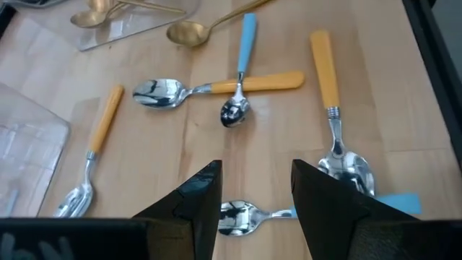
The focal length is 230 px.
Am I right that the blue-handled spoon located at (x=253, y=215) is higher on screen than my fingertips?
No

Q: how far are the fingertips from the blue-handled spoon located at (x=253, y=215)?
About 98 mm

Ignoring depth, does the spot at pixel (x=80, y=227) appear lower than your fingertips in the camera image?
Yes

